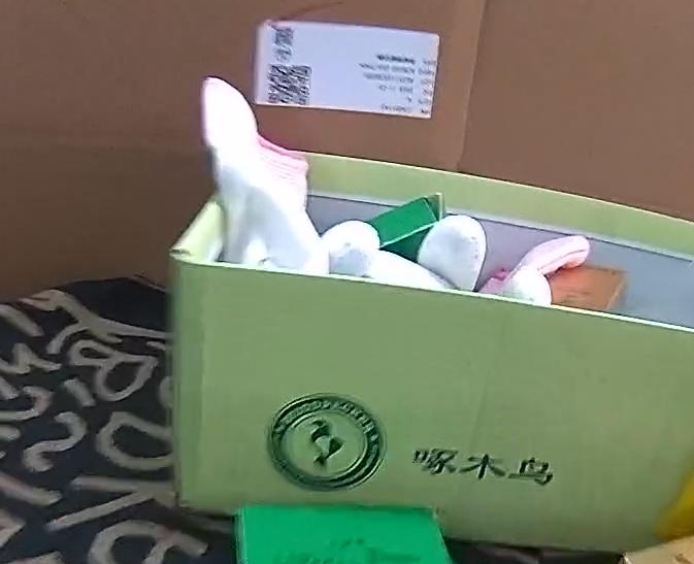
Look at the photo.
Question: farther from camera: point (x=531, y=156) than the light-green open cardboard box at (x=467, y=408)?
Answer: Yep

Question: farther from camera: point (x=341, y=102) than point (x=317, y=448)?
Answer: Yep

Question: depth of point (x=372, y=500)
Answer: 237 mm

